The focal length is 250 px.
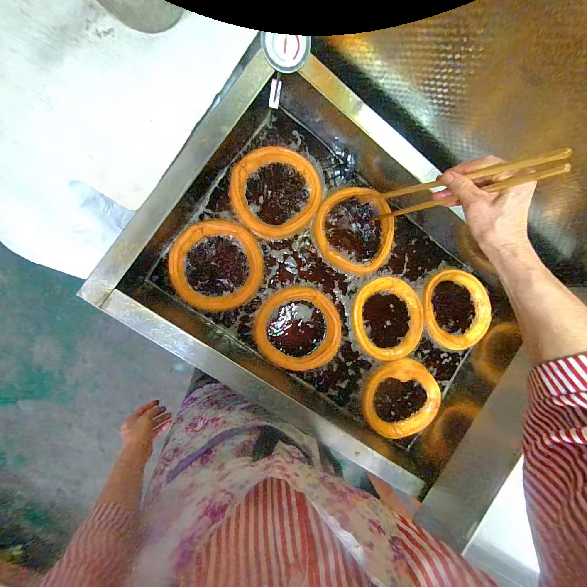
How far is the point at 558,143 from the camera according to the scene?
498 mm

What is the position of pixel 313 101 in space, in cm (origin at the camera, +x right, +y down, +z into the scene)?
(4.2, -41.3, 53.1)

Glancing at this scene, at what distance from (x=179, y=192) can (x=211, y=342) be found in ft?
0.99

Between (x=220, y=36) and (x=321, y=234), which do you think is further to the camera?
(x=220, y=36)

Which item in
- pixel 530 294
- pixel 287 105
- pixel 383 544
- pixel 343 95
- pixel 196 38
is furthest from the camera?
pixel 196 38

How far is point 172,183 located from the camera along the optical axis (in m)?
0.43

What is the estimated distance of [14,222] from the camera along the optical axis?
0.69m

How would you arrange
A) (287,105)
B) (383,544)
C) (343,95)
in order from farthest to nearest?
(287,105), (343,95), (383,544)

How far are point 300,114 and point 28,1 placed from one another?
1.501 ft

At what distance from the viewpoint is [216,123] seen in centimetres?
44.7

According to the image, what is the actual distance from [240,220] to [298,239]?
0.429 feet

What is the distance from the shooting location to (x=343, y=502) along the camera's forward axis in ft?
0.74

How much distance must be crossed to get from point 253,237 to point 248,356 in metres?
0.26

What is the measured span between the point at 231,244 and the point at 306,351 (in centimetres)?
29.1

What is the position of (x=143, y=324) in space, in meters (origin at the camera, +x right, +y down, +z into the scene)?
(-0.253, 0.053, 0.419)

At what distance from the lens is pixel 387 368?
0.60 meters

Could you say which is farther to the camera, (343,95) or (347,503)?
(343,95)

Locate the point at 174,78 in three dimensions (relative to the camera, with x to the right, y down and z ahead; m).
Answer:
(-0.315, -0.569, 0.654)

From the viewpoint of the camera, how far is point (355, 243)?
58.0 centimetres

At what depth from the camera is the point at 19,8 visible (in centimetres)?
37.7

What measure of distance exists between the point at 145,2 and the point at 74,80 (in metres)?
0.19

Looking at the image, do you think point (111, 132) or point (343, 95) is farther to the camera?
point (111, 132)

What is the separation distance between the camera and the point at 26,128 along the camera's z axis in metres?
0.47
